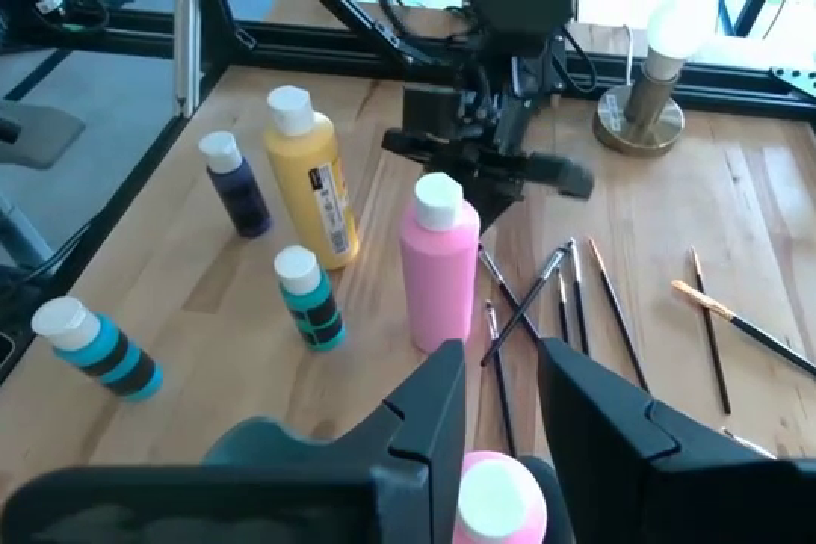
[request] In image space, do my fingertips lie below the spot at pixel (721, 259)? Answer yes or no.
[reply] Yes.
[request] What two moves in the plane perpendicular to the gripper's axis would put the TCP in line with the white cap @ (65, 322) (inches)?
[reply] left 9.8; down 2.9
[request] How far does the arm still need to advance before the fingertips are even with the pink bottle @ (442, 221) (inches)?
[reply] 6.9
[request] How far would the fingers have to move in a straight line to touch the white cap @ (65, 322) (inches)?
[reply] 12.1
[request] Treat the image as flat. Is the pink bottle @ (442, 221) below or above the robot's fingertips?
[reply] Above.
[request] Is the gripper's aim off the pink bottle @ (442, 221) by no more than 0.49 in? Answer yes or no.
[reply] No.
